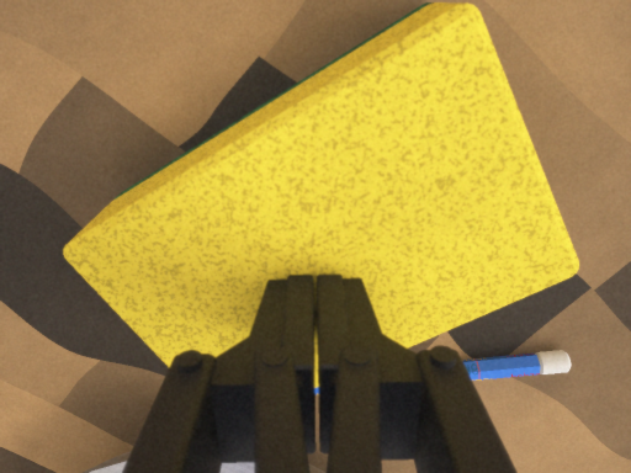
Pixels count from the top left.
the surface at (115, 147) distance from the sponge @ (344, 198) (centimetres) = 8
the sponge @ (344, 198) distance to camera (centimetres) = 10
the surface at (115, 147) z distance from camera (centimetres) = 14
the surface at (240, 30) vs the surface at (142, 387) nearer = surface at (240, 30)
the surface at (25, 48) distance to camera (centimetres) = 13
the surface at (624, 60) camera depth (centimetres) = 13
